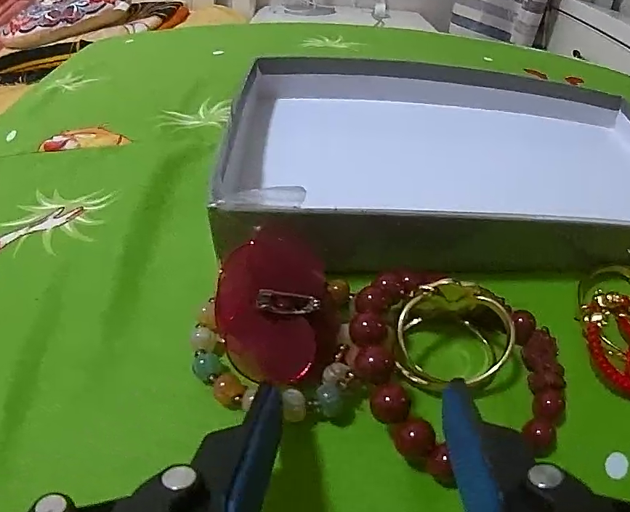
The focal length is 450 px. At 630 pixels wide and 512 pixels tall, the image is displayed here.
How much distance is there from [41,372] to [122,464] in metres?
0.05

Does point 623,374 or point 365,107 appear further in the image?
point 365,107

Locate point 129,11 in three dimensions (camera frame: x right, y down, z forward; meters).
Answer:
(-0.504, -0.645, 0.991)

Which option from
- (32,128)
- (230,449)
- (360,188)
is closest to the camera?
(230,449)

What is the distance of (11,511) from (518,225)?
209mm

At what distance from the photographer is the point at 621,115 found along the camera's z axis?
0.29 metres

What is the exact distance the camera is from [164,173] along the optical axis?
23.2cm

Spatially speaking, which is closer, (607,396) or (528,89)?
(607,396)

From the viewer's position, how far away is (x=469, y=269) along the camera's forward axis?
17.8 cm

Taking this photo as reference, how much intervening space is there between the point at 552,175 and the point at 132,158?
25.0 centimetres

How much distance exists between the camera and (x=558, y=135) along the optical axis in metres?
0.28

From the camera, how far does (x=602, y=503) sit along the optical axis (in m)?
0.06

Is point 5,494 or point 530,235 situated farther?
point 530,235

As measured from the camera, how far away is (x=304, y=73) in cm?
28.7

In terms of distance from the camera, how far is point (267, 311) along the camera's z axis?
13.4 centimetres

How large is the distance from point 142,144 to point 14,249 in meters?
0.10

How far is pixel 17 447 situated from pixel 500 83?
348mm

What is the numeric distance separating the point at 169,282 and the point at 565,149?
0.859 feet

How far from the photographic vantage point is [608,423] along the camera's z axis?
0.416ft

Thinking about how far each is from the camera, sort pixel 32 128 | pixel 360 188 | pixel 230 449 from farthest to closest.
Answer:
pixel 32 128
pixel 360 188
pixel 230 449

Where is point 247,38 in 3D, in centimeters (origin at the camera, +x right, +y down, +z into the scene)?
(-7.6, -23.0, 43.2)

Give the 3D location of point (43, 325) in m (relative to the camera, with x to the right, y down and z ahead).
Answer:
(-0.111, 0.026, 0.157)

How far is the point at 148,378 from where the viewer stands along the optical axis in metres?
0.14
